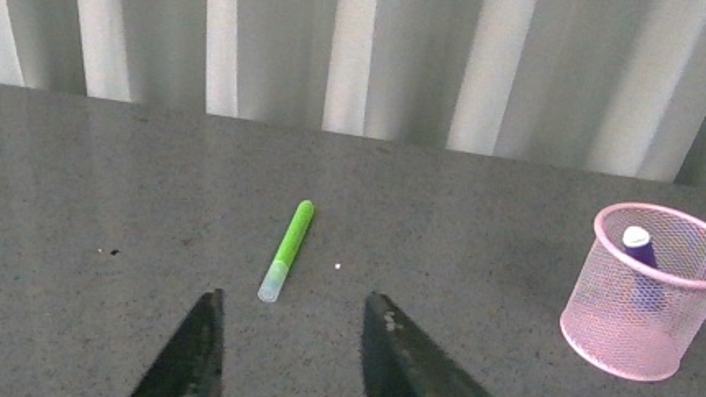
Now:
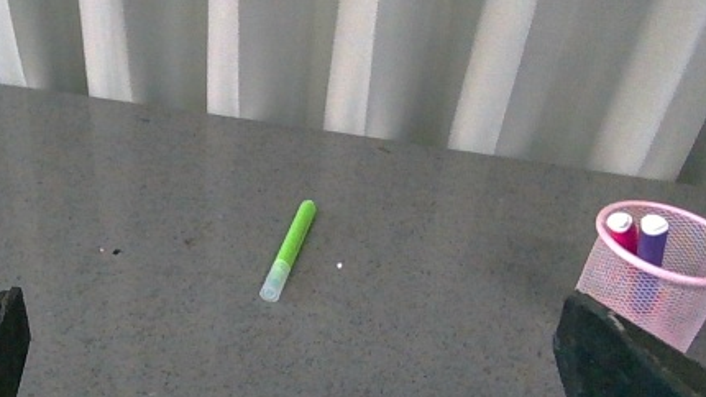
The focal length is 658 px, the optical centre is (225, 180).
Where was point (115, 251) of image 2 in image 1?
[113, 252]
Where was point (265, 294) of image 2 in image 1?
[263, 295]
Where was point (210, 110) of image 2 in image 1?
[209, 110]
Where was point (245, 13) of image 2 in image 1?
[244, 14]
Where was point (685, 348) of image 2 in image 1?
[683, 349]
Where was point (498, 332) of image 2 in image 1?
[496, 333]
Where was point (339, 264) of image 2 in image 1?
[337, 265]
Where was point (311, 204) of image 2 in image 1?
[309, 204]
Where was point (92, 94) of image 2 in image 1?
[91, 94]
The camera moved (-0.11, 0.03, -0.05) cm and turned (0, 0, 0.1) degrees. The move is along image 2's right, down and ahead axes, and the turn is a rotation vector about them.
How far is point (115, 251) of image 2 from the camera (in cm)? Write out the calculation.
Same point in image 1: (113, 252)
Lens distortion: small
With the camera's turn undone = (113, 252) rotated by (0, 0, -0.1) degrees = (113, 252)
Parallax in x = 113 − 115 = -2 px, too small to triangulate
Depth ≈ 55.7 cm
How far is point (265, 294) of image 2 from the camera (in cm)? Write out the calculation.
Same point in image 1: (263, 295)
Lens distortion: small
With the camera's turn undone = (263, 295) rotated by (0, 0, -0.1) degrees = (263, 295)
Parallax in x = 263 − 265 = -2 px, too small to triangulate
Depth ≈ 51.3 cm
